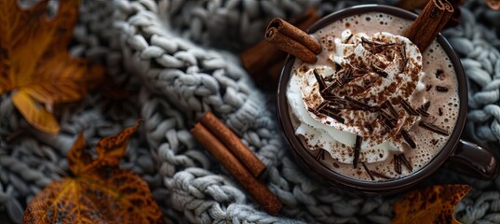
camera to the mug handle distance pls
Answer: 483mm
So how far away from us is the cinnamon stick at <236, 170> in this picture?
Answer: 512mm
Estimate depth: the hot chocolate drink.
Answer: 473mm
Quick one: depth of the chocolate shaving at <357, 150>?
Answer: 476mm
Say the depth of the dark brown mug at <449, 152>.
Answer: 477mm
